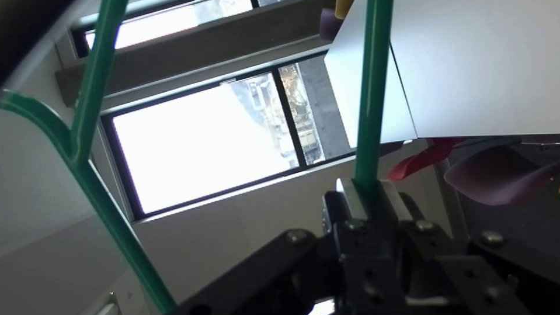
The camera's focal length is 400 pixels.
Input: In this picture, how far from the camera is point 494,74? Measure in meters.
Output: 1.044 meters, roughly.
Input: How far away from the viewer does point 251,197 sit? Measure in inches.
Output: I'd estimate 139.8 inches.
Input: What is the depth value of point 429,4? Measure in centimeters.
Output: I'd estimate 128.0 centimeters.
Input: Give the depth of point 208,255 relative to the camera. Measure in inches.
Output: Maybe 139.2 inches.
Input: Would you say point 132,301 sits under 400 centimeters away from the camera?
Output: yes
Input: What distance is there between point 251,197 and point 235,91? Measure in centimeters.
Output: Around 99.2 centimeters, point to point.
